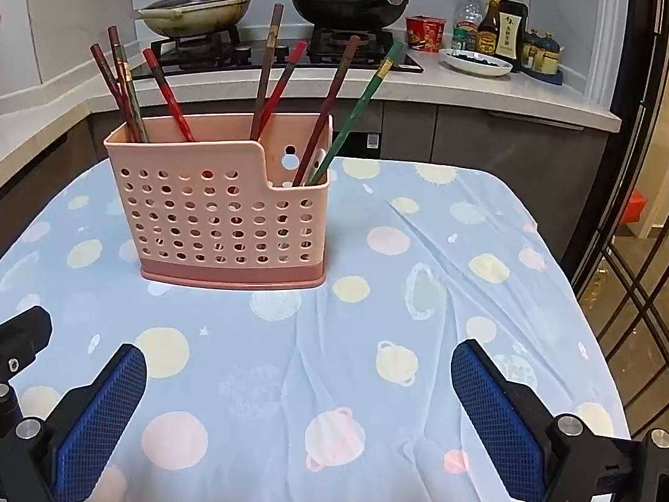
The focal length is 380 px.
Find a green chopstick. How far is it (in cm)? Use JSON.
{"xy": [397, 50], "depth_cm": 27.9}
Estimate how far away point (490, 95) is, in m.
0.695
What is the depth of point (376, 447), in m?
0.228
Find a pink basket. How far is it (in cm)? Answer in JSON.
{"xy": [211, 213], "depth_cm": 30.2}
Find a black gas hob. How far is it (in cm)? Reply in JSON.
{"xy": [217, 50], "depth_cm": 95.4}
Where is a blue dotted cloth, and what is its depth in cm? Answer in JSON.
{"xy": [299, 467], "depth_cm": 21.9}
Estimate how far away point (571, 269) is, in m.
1.015
